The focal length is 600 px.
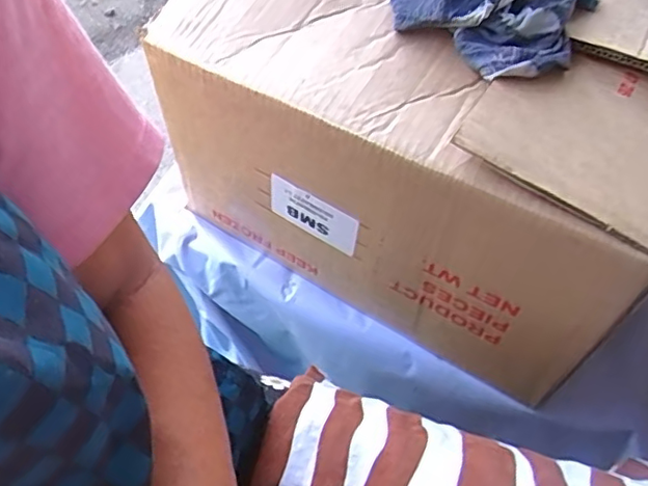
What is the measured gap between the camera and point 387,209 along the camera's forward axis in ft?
1.311

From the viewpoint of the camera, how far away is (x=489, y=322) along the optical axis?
43.3 centimetres

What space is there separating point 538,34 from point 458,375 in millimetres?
276

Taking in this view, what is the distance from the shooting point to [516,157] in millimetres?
333

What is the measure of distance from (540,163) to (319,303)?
260 millimetres

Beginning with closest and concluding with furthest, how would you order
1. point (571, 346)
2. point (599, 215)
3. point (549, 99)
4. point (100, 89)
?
point (100, 89) → point (599, 215) → point (549, 99) → point (571, 346)

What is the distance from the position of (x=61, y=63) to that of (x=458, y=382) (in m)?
0.411

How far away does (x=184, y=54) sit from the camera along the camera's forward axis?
1.314ft

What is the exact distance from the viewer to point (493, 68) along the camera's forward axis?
1.220 ft

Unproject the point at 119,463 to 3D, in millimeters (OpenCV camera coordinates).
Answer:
(-60, 64, 181)

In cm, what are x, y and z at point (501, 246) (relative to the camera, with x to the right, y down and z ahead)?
(10.5, 0.1, 36.7)

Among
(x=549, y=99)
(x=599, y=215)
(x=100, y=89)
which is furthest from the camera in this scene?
(x=549, y=99)

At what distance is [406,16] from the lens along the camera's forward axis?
0.392 metres

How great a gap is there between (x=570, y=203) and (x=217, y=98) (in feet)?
0.774

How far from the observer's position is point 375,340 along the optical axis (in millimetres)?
527

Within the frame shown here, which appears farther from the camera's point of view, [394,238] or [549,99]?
[394,238]

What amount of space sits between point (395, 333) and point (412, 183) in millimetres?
192

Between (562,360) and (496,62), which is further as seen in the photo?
(562,360)

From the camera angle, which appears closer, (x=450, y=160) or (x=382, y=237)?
(x=450, y=160)

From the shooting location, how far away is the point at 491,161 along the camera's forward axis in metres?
0.336

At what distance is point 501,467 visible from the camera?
31.2cm

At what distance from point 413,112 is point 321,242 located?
5.84 inches

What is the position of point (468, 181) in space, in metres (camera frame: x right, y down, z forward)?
(0.082, -0.036, 0.345)
